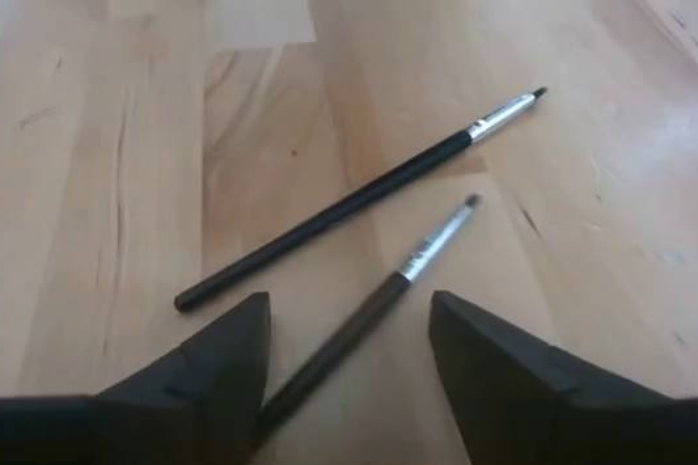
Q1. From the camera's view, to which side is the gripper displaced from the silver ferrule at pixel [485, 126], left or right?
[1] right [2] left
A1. [2]

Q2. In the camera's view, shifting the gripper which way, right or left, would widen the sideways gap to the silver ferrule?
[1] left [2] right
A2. [1]

